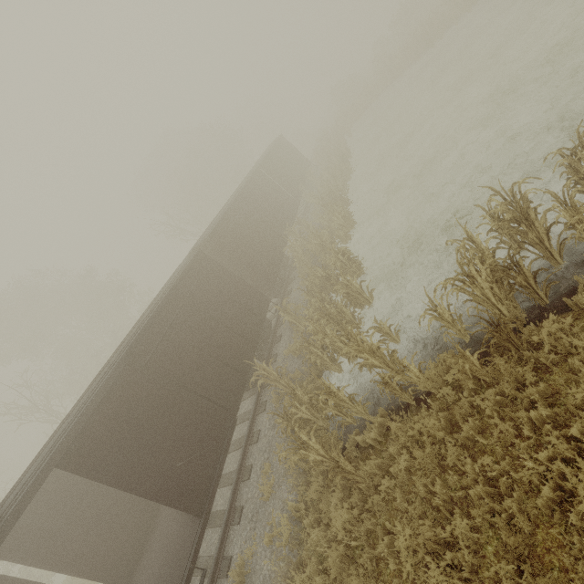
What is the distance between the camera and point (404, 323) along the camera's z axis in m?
8.40

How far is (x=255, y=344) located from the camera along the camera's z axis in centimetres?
1089

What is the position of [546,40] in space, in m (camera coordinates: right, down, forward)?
(10.19, -10.08, 11.70)

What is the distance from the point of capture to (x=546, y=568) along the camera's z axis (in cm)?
367

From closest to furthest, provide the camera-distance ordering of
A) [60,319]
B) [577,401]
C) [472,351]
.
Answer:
[577,401], [472,351], [60,319]

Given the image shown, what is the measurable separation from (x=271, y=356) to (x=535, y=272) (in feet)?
29.9

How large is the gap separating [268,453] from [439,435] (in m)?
5.29

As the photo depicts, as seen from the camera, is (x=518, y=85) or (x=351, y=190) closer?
(x=518, y=85)

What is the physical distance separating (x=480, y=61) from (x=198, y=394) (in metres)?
20.9

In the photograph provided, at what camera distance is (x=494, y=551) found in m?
4.12

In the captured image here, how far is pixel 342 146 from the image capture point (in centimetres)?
2381

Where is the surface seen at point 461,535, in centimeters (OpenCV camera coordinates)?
(249, 358, 430)

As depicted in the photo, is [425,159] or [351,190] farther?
[351,190]

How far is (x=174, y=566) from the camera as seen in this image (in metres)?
6.64

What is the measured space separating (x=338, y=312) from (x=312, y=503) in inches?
208

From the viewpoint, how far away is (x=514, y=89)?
37.7 feet

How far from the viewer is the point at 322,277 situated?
1179 cm

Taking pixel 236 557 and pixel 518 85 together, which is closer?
pixel 236 557

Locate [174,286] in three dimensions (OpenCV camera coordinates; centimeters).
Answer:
(-397, -17, 989)

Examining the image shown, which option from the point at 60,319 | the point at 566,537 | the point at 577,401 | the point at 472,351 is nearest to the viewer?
the point at 566,537

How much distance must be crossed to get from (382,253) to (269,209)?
26.3 ft

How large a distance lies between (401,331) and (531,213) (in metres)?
4.15
